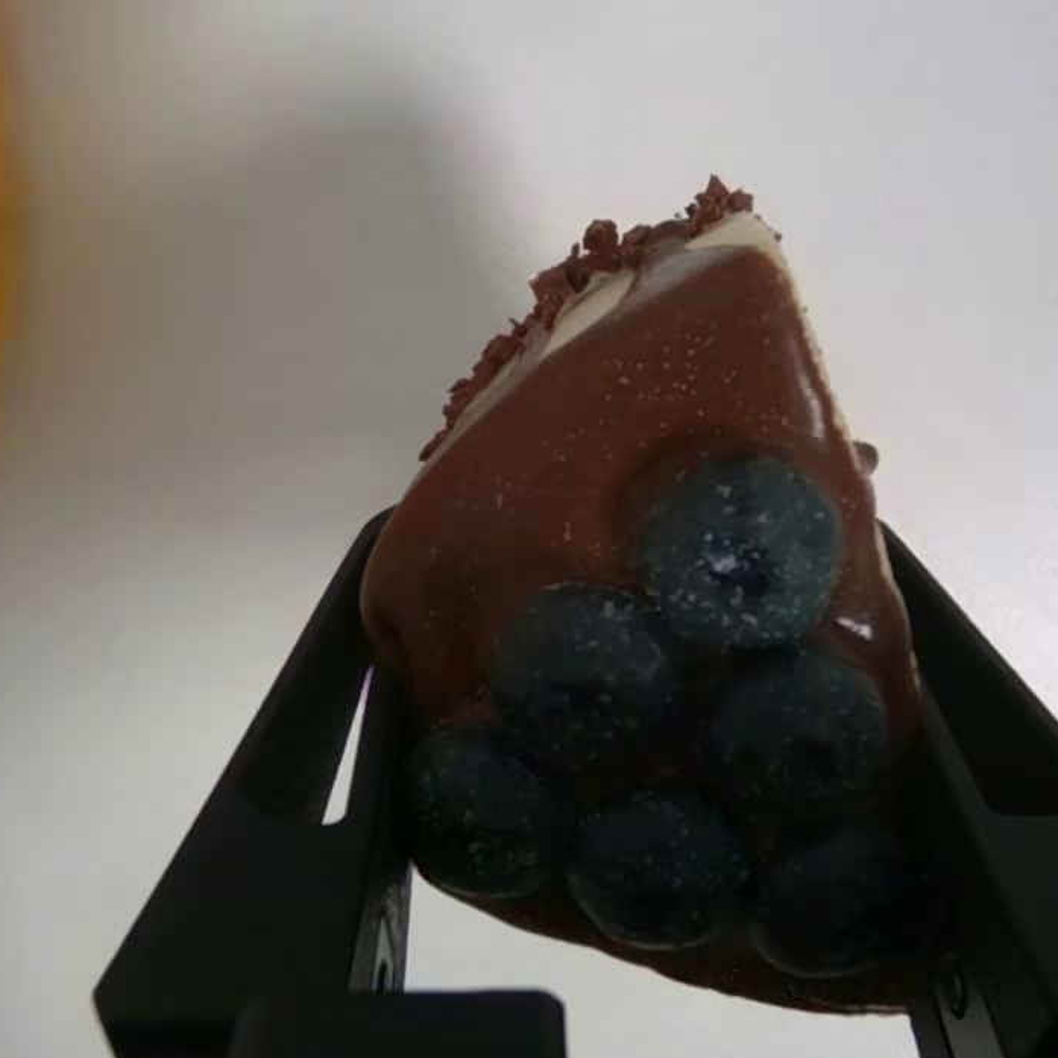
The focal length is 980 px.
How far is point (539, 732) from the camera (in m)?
0.09
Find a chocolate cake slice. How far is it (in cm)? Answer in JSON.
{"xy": [636, 624], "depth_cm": 9.2}
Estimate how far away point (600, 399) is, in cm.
9.3
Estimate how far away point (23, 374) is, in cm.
20.0
